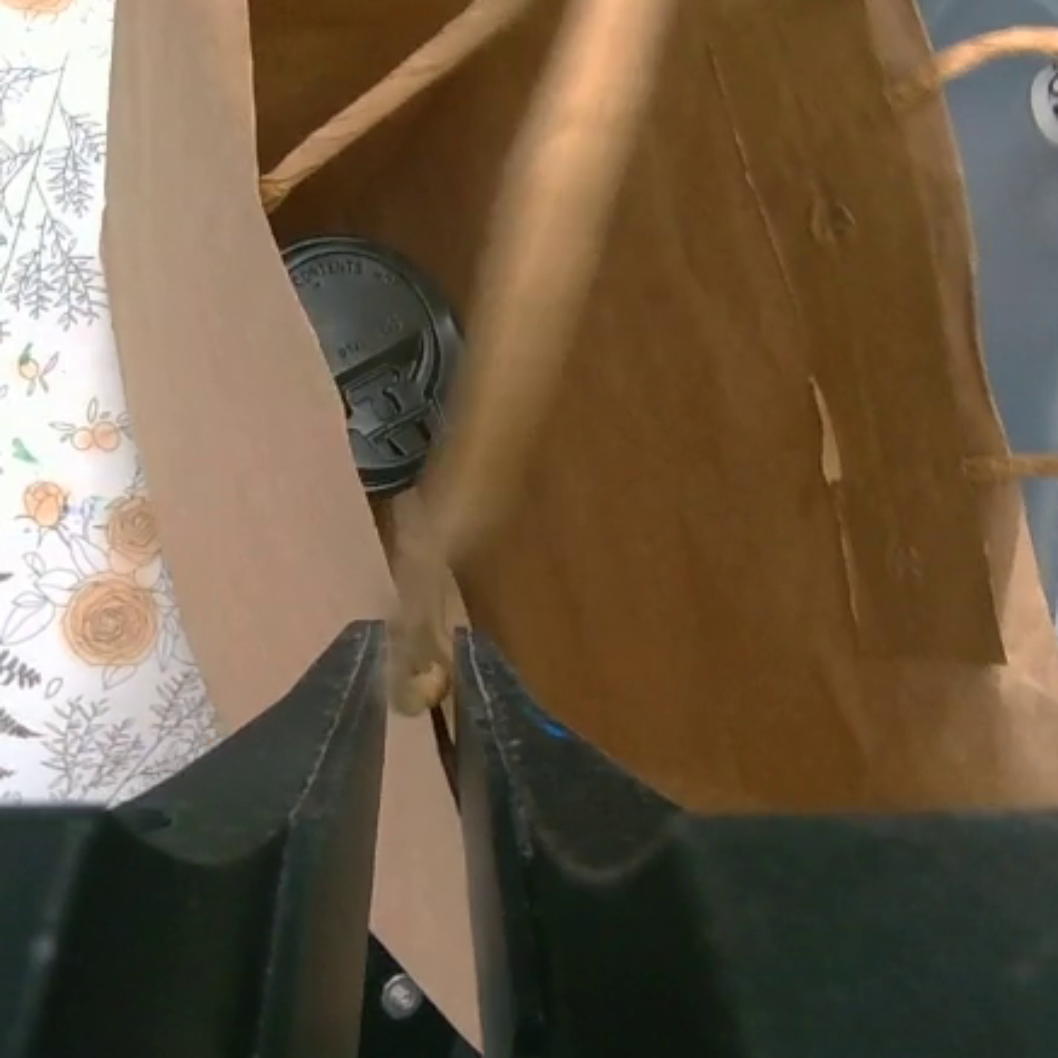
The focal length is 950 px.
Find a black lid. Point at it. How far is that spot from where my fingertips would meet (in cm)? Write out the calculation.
Where the fingertips would meet: pixel (417, 649), depth ≈ 14.9 cm
Black lid: pixel (383, 320), depth ≈ 32.8 cm
Forward = object depth - fingertip depth = 32.8 - 14.9 = 17.9 cm
Right of the fingertips ≈ -1.3 cm
Down from the fingertips ≈ -9.2 cm
Straight-line distance = √(forward² + right² + down²) = √(17.9² + (-1.3)² + (-9.2)²) = 20.2 cm
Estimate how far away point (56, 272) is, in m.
0.41
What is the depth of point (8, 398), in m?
0.40
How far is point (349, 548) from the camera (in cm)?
16.7
